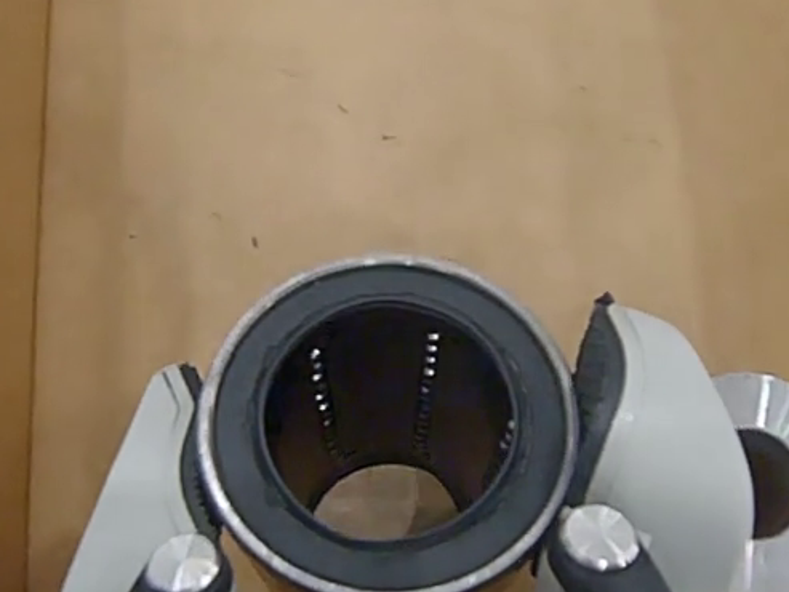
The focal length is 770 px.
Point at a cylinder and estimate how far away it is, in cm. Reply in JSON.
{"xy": [388, 415], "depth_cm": 14.3}
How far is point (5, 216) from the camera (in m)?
0.161
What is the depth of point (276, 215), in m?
0.185
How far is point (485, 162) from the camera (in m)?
0.192
